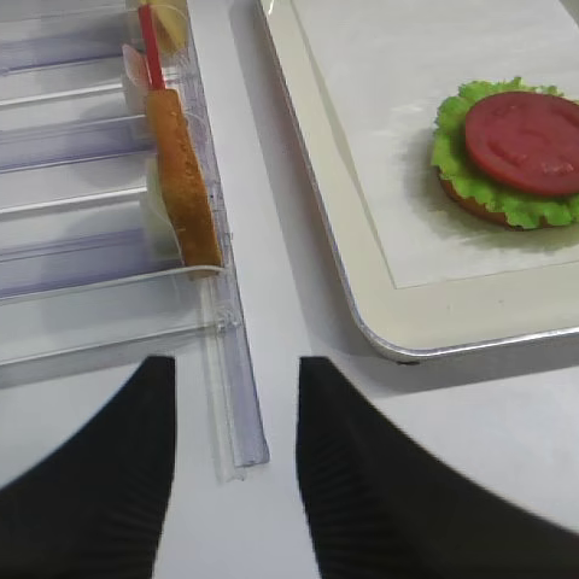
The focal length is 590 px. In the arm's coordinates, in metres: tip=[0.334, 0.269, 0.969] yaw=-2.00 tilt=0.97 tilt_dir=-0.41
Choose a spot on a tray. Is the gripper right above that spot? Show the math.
Tray: pixel (452, 316)
Spot straight below the gripper: (249, 540)
Error right in the picture ≈ 0.110 m
Error up in the picture ≈ 0.105 m
Picture right, in the arm's axes = (cos(yaw), sin(yaw)) = (cos(-2.00), sin(-2.00)) = (-0.416, -0.909)
Picture up, in the arm's axes = (-sin(yaw), cos(yaw)) = (0.909, -0.416)
Move = error right × picture right + error up × picture up = 0.110 × (-0.416, -0.909) + 0.105 × (0.909, -0.416) = (0.050, -0.144) m
Goal = tip + move = (0.334, 0.269) + (0.050, -0.144) = (0.384, 0.125) m
Distance to move = √(0.050² + (-0.144)²) = 0.152 m
Lined up (within 0.02 m)? 0.152 ≥ 0.02, so no
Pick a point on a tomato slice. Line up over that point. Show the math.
Tomato slice: pixel (538, 144)
Spot straight below the gripper: (249, 540)
Error right in the picture ≈ 0.172 m
Error up in the picture ≈ 0.202 m
Picture right, in the arm's axes = (cos(yaw), sin(yaw)) = (cos(-2.00), sin(-2.00)) = (-0.416, -0.909)
Picture up, in the arm's axes = (-sin(yaw), cos(yaw)) = (0.909, -0.416)
Move = error right × picture right + error up × picture up = 0.172 × (-0.416, -0.909) + 0.202 × (0.909, -0.416) = (0.112, -0.240) m
Goal = tip + move = (0.334, 0.269) + (0.112, -0.240) = (0.446, 0.029) m
Distance to move = √(0.112² + (-0.240)²) = 0.265 m
Lined up to begin with (within 0.02 m)? 0.265 ≥ 0.02, so no
